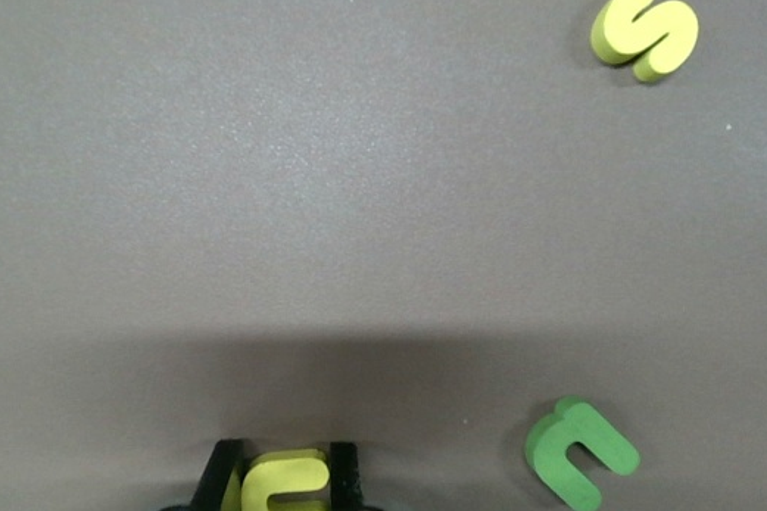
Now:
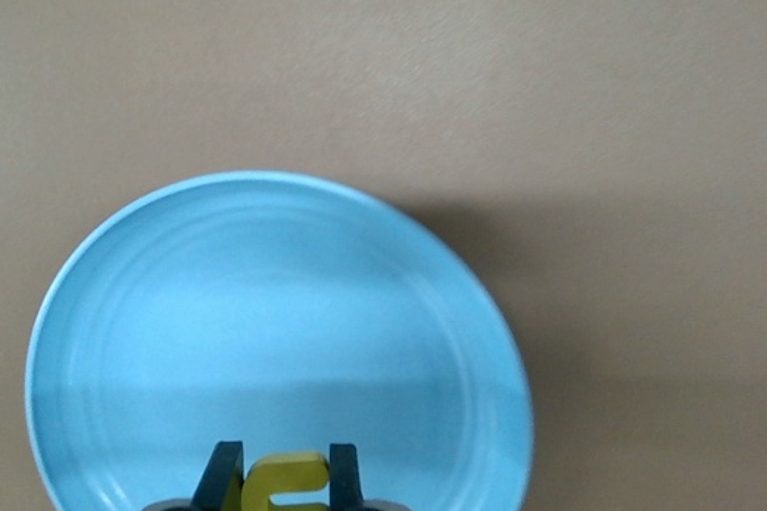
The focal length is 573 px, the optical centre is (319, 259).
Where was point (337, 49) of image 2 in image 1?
out of view
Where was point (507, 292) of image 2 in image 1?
out of view
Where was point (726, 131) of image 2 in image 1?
out of view
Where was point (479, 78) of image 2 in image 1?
out of view
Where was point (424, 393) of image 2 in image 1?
out of view
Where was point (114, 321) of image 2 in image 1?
out of view
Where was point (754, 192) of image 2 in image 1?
out of view
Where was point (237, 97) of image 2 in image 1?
out of view
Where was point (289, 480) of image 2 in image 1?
moved
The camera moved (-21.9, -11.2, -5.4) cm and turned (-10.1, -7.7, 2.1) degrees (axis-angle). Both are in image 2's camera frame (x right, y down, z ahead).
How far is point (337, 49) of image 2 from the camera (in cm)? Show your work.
Match in image 1: out of view, so can't triangulate
Depth by eye ~ 20.6 cm
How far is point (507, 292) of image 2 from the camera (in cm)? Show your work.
Match in image 1: out of view, so can't triangulate
Depth by eye ~ 21.4 cm
